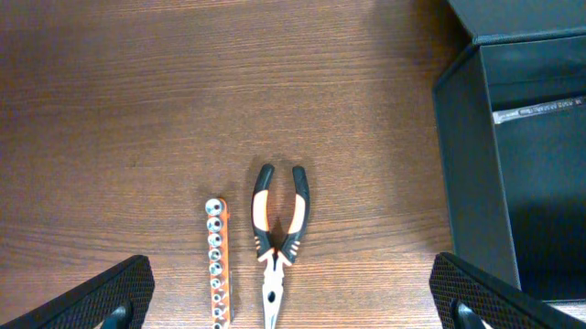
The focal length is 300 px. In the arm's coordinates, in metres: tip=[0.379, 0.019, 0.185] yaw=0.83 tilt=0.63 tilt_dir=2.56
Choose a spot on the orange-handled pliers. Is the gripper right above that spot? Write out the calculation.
Orange-handled pliers: at (281, 256)
Going straight down, the gripper lands at: (314, 232)
Gap right in the image ≈ -0.029 m
Gap up in the image ≈ -0.020 m
Image right, in the arm's axes = (cos(yaw), sin(yaw)) = (cos(0.83), sin(0.83)) = (0.675, 0.738)
Image up, in the arm's axes = (-sin(yaw), cos(yaw)) = (-0.738, 0.675)
Move = gap right · image right + gap up · image up = -0.029 · (0.675, 0.738) + (-0.020) · (-0.738, 0.675) = (-0.005, -0.035) m
Goal = tip + move = (0.379, 0.019) + (-0.005, -0.035) = (0.374, -0.016) m
Distance to move = √((-0.005)² + (-0.035)²) = 0.035 m
Lined up (within 0.02 m)? 0.035 ≥ 0.02, so no
